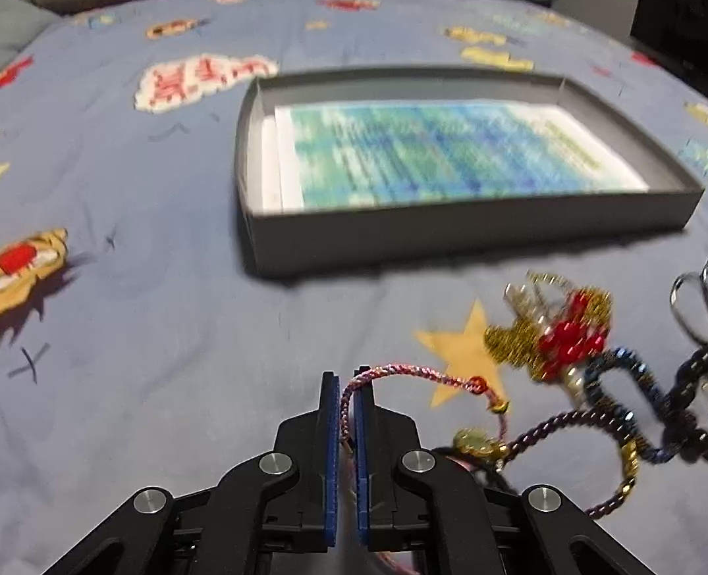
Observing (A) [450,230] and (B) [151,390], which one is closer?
(B) [151,390]

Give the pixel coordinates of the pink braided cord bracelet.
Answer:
(400,369)

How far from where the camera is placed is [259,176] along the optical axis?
0.23 m

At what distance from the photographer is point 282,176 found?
0.783 ft

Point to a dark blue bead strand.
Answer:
(622,376)

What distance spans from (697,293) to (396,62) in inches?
14.68

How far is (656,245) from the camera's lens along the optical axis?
209mm

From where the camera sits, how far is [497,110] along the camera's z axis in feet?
1.05

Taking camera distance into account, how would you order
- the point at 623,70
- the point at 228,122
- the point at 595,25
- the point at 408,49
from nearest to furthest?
1. the point at 228,122
2. the point at 408,49
3. the point at 623,70
4. the point at 595,25

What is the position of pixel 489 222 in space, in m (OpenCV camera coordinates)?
(0.063, -0.030, 0.180)

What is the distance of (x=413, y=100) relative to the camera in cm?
31.8

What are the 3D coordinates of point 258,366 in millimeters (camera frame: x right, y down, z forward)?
(-37, 30, 151)

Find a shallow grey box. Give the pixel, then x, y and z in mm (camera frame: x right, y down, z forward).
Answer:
(480, 235), at (60, -25, 186)

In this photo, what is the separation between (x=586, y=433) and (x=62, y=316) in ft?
0.79

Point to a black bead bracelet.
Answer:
[697, 370]

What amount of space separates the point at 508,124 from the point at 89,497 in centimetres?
36.4

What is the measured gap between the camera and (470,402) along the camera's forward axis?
152 millimetres

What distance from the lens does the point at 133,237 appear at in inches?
7.82

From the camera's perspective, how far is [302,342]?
0.16 meters

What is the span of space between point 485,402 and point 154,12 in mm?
907

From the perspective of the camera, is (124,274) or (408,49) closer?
(124,274)
